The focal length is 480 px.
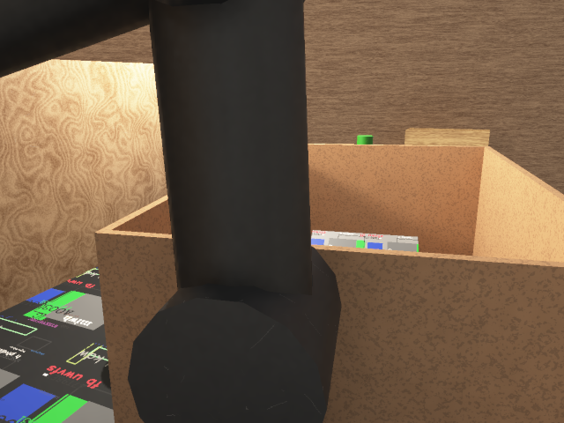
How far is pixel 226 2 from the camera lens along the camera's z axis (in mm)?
207

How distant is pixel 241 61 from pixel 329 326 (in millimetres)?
151

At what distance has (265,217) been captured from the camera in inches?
9.22

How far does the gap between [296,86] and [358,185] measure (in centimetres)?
70.1

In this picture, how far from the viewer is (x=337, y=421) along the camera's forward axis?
37.6cm

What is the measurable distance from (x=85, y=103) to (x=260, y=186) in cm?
71.2

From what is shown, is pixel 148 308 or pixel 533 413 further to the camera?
pixel 148 308

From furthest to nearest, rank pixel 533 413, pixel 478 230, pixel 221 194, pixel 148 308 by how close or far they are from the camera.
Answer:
pixel 478 230 → pixel 148 308 → pixel 533 413 → pixel 221 194

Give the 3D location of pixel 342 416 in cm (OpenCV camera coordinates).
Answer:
(4.6, 15.8, 37.4)

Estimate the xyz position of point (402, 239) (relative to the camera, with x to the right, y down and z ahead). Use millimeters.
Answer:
(204, 47, 837)

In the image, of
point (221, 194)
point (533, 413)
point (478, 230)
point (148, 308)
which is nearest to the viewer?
point (221, 194)

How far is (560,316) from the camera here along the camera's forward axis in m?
0.32

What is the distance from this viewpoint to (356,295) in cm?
34.7

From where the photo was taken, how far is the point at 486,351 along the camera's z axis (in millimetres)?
338

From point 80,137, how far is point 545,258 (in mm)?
724

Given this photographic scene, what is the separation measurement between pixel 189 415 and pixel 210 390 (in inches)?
0.81

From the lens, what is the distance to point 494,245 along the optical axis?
746 millimetres

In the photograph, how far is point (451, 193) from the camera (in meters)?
0.89

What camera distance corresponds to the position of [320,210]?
950 millimetres

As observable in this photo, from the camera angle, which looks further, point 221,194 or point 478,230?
point 478,230

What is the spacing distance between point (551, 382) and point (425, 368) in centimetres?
7.9

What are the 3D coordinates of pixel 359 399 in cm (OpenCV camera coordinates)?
(5.8, 14.2, 36.7)
